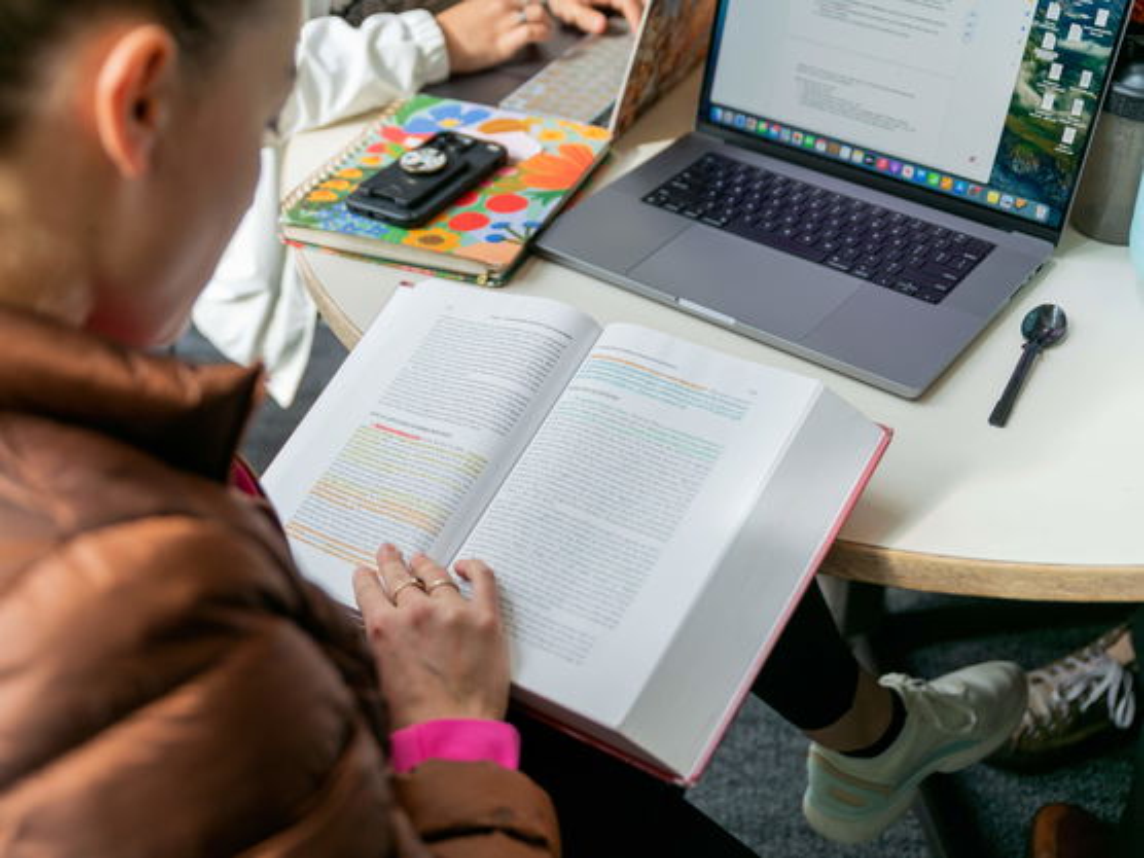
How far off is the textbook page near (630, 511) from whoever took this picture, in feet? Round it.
Around 4 ft

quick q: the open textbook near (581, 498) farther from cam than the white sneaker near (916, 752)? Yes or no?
No

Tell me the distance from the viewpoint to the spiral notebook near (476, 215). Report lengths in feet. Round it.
Around 5 ft

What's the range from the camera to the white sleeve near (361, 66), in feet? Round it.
Around 6 ft

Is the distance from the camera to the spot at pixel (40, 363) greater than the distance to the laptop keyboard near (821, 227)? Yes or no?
No

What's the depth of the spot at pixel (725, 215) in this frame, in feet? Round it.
Around 5 ft

